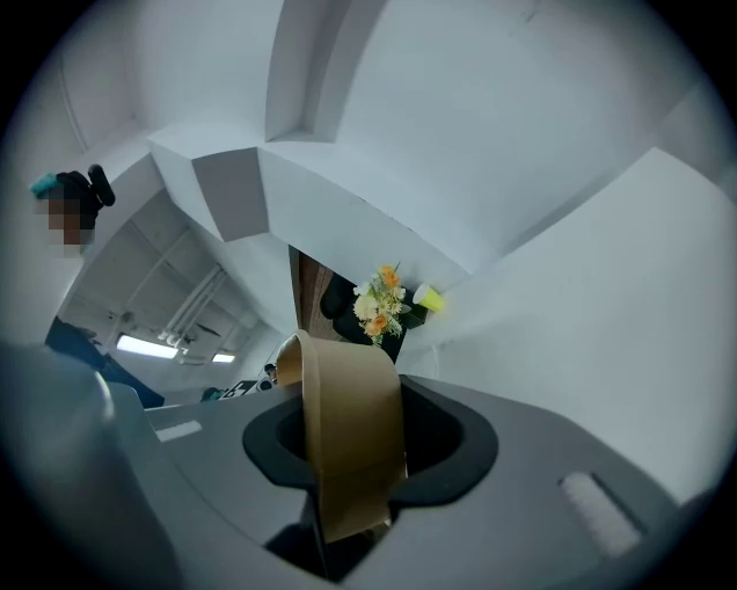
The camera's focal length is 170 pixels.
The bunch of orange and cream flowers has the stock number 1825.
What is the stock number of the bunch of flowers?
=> 1825
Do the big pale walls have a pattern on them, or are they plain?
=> The big pale walls are mostly plain, with no bold pattern.
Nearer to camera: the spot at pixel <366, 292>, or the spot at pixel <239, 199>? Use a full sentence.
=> Depth-wise, of the spot at pixel <366, 292> and the spot at pixel <239, 199>, the nearer is the spot at pixel <366, 292>.
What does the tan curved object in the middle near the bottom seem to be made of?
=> It looks like it is made of cardboard or thick brown paper.
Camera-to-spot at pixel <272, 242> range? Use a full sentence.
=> From the viewpoint of this photo, the spot at pixel <272, 242> is 91.1 centimetres away.
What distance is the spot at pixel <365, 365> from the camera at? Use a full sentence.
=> The spot at pixel <365, 365> lies at roughly 9.6 centimetres from the camera.
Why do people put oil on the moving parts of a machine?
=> Oil reduces friction, so the parts move smoothly and wear out more slowly.
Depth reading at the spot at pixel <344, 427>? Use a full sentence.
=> The camera is separated from the spot at pixel <344, 427> by 7.4 centimetres.
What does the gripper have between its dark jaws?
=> A curved tan piece, like cardboard
